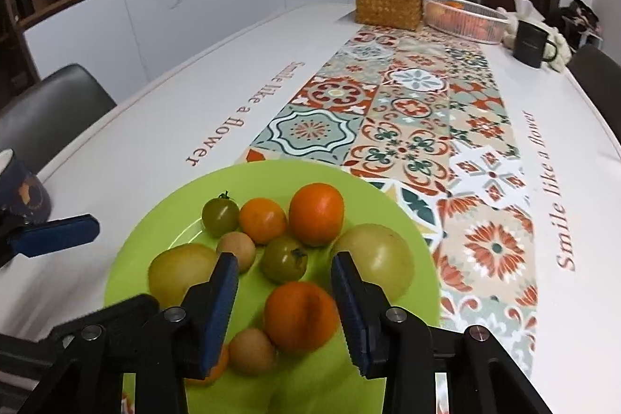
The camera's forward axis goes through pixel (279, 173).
[request] Relative to the camera, what is the 3D location of the orange tangerine? Give three values in millimeters along the axes x right, y down, z forward.
[reply] [8, 66, 131]
